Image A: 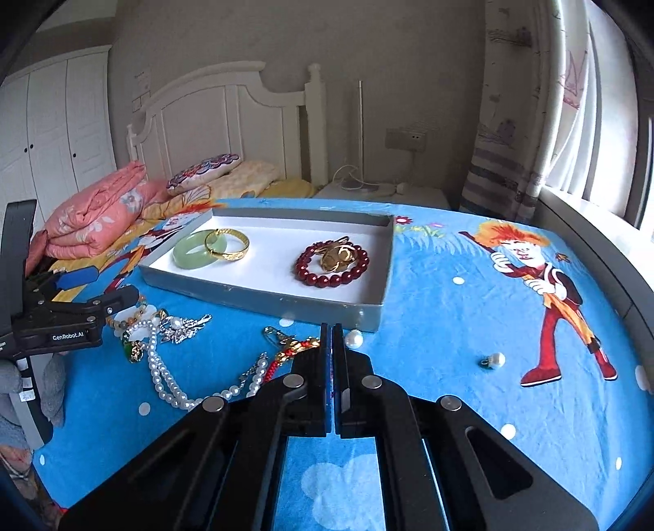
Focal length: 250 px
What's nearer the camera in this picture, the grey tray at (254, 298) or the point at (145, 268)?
The grey tray at (254, 298), I think.
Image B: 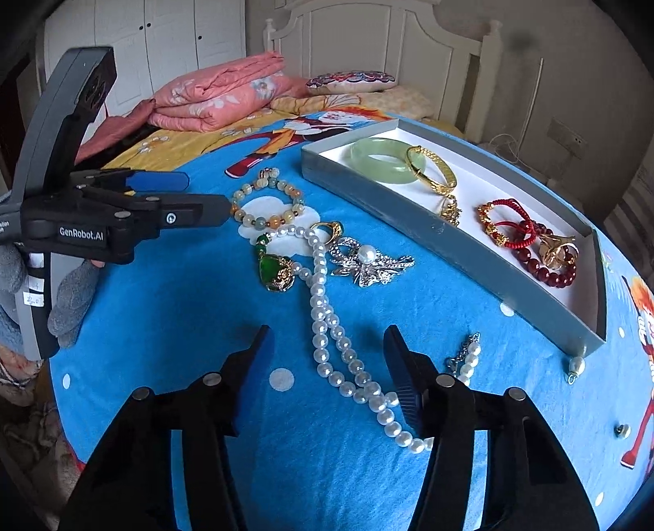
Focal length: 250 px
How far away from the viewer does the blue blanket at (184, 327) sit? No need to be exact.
13 cm, roughly.
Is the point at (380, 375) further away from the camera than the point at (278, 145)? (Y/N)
N
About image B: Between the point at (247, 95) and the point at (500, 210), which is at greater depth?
My answer is the point at (247, 95).
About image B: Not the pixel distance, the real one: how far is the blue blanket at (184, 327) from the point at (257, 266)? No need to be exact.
Close to 6 cm.
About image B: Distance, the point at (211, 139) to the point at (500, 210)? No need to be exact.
That's roughly 90 cm.
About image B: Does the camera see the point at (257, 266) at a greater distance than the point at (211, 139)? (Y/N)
N
